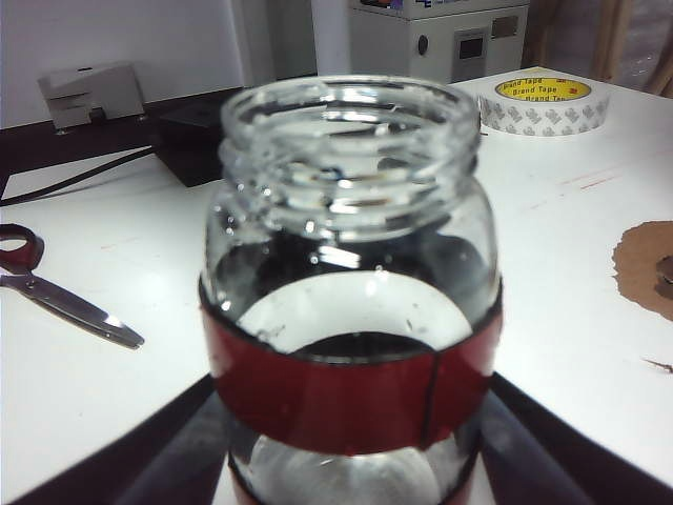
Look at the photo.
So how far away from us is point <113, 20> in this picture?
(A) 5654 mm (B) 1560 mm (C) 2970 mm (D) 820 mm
C
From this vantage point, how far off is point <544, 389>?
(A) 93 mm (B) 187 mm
B
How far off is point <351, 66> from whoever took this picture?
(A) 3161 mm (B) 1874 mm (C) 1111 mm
B
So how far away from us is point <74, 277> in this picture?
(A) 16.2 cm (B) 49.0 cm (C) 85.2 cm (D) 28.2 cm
D
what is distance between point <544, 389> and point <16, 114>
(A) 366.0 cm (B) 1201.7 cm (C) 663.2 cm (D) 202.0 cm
A
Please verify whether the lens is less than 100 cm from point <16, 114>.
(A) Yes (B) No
B
